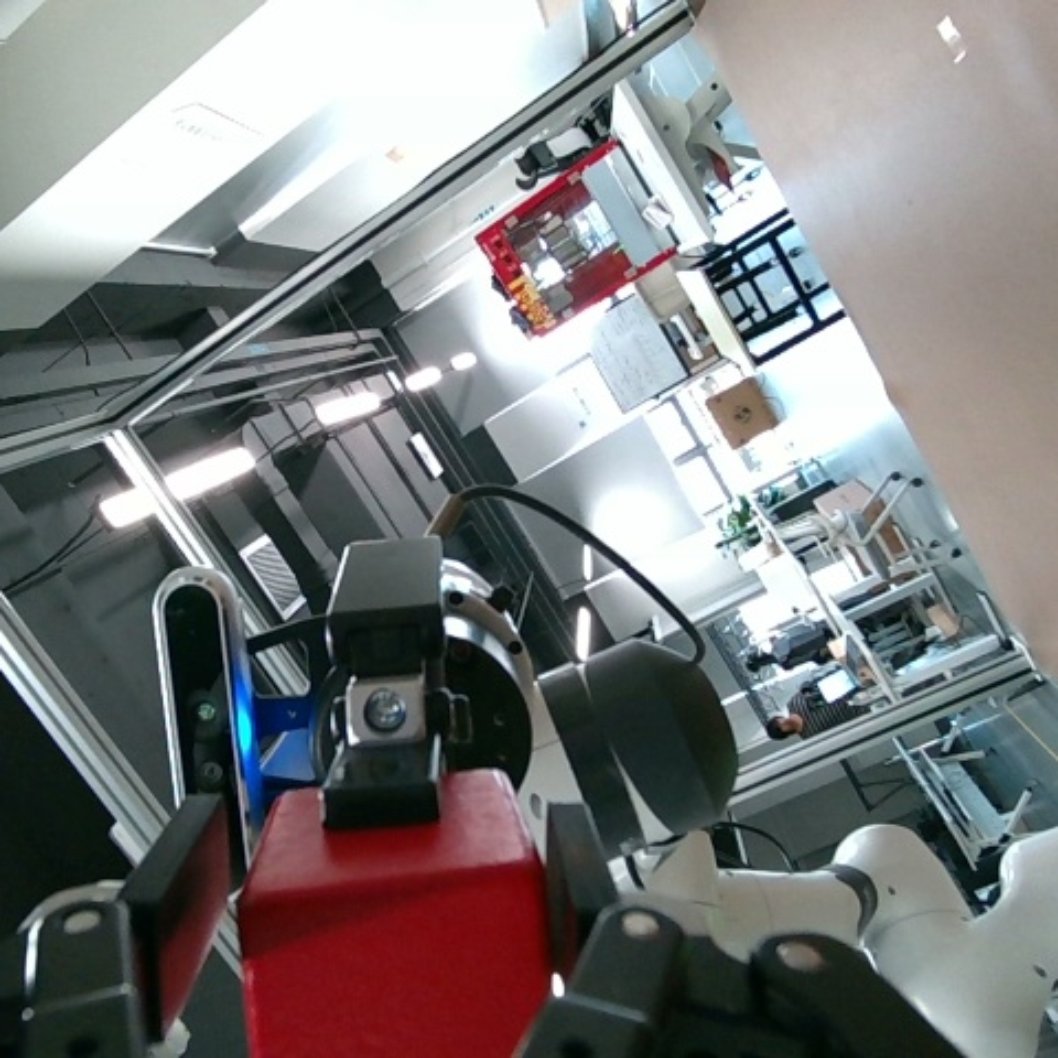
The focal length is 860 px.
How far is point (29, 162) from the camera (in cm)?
282.1
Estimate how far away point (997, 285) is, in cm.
78.9
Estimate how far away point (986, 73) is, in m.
0.62
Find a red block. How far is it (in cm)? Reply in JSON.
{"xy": [393, 942], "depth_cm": 13.3}
